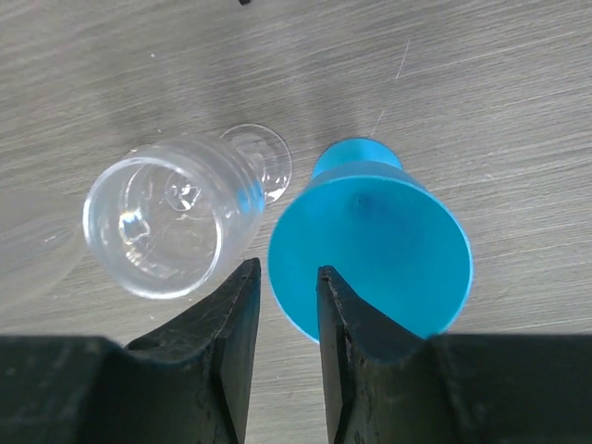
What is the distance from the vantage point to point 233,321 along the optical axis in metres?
0.089

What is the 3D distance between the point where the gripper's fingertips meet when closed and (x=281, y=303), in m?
0.030

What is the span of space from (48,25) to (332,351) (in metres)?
0.356

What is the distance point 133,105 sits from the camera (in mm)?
325

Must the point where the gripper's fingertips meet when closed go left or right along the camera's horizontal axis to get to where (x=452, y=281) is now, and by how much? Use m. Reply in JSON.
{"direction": "right", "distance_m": 0.070}

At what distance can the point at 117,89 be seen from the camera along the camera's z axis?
1.058 feet

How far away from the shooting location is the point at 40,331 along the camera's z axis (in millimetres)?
398

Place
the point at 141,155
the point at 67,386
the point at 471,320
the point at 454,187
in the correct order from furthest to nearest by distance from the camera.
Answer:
1. the point at 471,320
2. the point at 454,187
3. the point at 141,155
4. the point at 67,386

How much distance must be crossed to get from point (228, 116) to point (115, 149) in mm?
103

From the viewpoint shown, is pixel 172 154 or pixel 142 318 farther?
pixel 142 318

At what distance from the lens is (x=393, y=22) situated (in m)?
0.286

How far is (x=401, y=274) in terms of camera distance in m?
0.204

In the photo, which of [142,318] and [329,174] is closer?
[329,174]

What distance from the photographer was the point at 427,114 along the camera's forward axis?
30.1 centimetres

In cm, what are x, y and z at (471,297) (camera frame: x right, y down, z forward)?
(14.8, 6.4, 33.7)

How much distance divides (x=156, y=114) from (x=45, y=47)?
104 mm

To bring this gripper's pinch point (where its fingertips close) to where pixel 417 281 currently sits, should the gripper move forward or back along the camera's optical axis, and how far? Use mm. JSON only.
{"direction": "forward", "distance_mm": 43}

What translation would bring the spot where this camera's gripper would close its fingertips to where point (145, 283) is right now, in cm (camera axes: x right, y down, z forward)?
(-6.0, 0.9, 1.8)

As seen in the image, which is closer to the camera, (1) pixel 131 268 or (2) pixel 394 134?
(1) pixel 131 268

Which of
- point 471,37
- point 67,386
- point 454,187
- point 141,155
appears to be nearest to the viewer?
point 67,386

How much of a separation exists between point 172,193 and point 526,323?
0.315m

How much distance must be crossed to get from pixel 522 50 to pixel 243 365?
0.968 feet

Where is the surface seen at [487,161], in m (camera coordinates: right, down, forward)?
(0.146, -0.046, 0.305)

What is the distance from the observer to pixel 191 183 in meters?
0.162

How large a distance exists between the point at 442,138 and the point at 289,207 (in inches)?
7.57

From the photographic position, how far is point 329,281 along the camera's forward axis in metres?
0.117

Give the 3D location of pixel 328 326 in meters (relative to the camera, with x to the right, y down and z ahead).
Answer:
(0.008, 0.026, 0.098)
